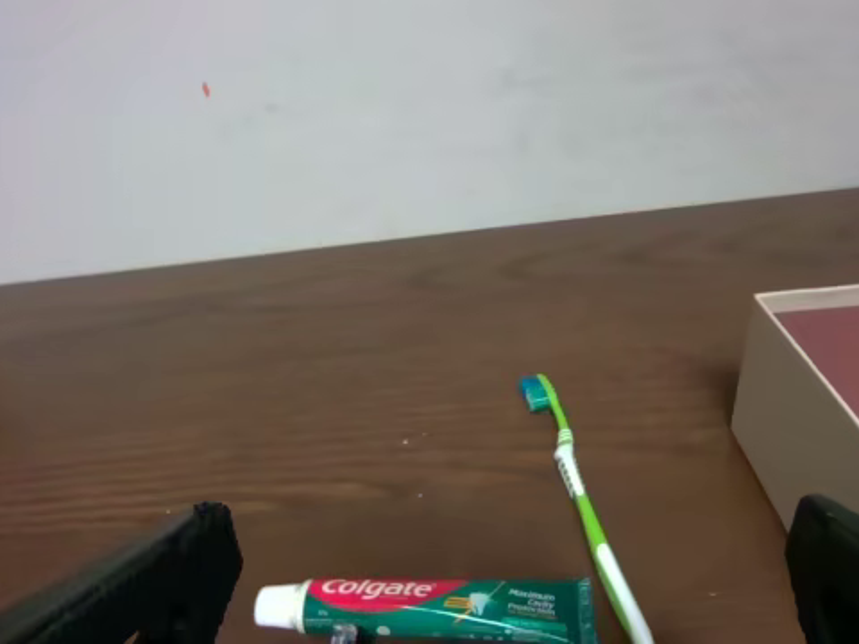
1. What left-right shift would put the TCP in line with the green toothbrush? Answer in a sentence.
That's 26 millimetres to the right.
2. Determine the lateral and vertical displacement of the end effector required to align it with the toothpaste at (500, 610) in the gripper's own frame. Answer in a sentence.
Go 1 millimetre to the right and 143 millimetres down.
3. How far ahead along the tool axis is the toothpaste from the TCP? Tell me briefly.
94 millimetres more.
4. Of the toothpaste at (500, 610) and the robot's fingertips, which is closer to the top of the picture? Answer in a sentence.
The robot's fingertips are nearer the top of the picture than the toothpaste at (500, 610).
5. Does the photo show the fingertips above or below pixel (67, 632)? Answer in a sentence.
In the photo, the fingertips are above pixel (67, 632).
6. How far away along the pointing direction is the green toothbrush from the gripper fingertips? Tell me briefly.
247 millimetres ahead.
